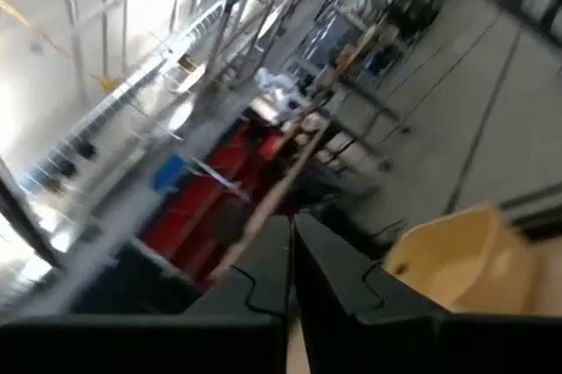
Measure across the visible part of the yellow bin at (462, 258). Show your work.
Actual span: about 15.6 cm
Opposite edges: (389, 253), (536, 262)
Apparent span = sqrt((536 - 389)^2 + (262 - 253)^2) = 147 px
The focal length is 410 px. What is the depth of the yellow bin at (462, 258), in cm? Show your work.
Distance = focal length * actual span / apparent span = 410 * 15.6 / 147 = 43.5 cm
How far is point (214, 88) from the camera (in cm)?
459.9
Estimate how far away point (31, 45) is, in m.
2.850
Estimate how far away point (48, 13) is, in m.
2.818
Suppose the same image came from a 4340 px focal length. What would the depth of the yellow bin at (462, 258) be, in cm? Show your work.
Distance = focal length * actual span / apparent span = 4340 * 15.6 / 147 = 460.6 cm
